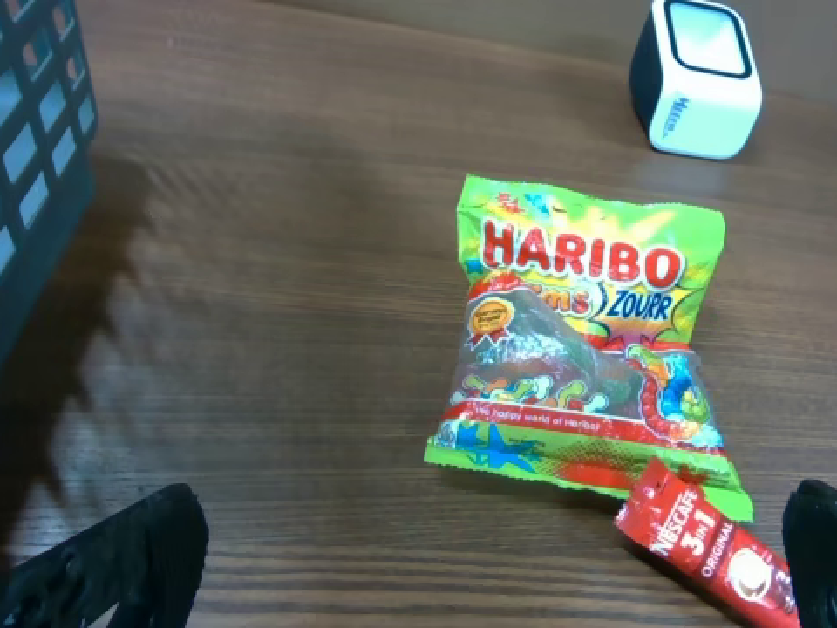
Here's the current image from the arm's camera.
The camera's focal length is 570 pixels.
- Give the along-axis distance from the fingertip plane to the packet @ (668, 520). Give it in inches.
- 3.7 in from the fingertips.
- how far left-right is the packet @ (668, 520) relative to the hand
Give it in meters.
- From here, 0.067 m to the right.
